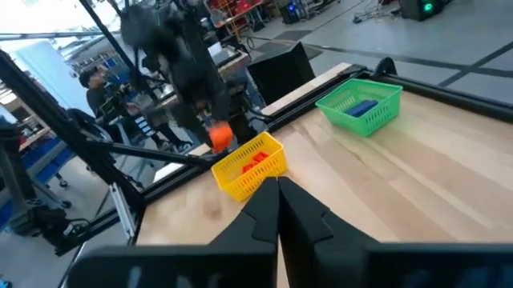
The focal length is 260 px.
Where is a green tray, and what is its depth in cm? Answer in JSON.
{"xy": [357, 90], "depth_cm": 61.7}
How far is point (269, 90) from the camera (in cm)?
286.6
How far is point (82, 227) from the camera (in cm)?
77.1
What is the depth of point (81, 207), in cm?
346.8
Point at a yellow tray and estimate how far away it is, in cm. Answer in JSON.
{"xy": [237, 183], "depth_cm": 51.2}
